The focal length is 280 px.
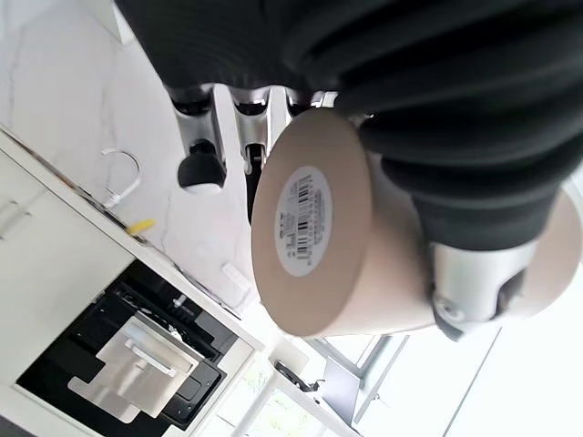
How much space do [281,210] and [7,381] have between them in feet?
4.587

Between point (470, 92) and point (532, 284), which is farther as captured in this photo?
point (532, 284)

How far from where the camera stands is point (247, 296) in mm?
1778

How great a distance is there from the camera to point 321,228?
0.290 ft

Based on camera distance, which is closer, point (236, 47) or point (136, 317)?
point (236, 47)

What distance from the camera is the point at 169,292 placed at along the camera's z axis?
115.4 cm

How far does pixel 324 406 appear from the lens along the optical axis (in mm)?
1338

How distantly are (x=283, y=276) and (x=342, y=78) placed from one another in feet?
0.220

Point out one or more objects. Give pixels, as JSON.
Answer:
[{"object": "white sticker", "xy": [304, 221]}]

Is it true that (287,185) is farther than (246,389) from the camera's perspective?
No

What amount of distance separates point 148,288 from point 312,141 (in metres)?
1.214

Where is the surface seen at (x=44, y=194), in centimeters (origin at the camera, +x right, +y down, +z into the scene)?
(-91.3, -14.8, 103.4)

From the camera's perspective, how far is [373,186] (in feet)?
0.245

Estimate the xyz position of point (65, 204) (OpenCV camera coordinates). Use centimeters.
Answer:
(-85.1, -11.4, 105.3)

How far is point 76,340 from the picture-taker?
3.397 ft

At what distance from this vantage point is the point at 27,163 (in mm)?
1003

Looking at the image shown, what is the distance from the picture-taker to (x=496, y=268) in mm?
69

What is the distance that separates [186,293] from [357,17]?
4.011ft
